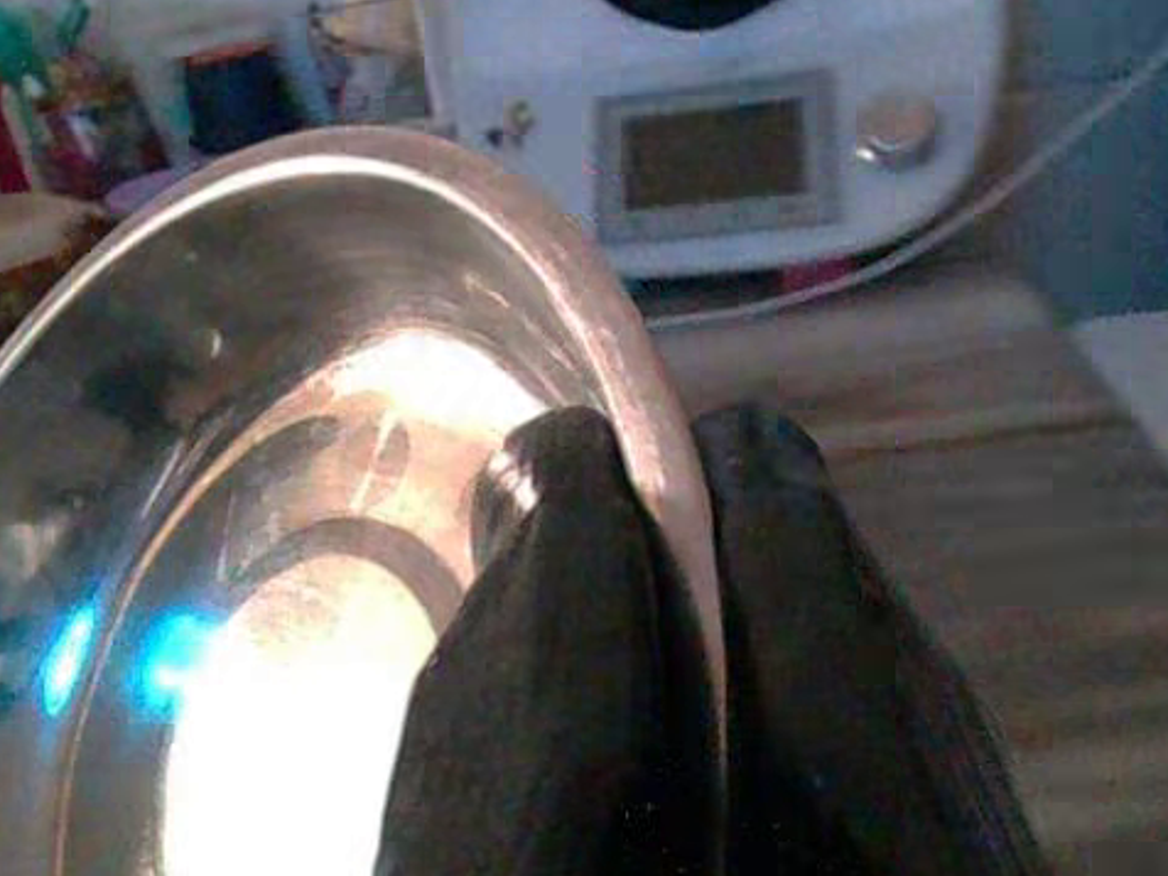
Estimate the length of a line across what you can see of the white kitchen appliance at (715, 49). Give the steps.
Actual span ~ 27.1 cm
Endpoints: (452, 49), (1004, 49)
Span in pixels = 1004 - 452 = 552 px
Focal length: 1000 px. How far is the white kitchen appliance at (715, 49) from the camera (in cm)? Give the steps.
Distance from the camera = focal length * actual span / span in pixels = 1000 * 27.1 / 552 = 49.1 cm
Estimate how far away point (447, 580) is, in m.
0.139
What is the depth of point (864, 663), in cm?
6.1
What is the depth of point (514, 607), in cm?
6.8
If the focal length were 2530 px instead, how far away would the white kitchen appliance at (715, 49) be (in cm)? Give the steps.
Distance from the camera = focal length * actual span / span in pixels = 2530 * 27.1 / 552 = 124.2 cm
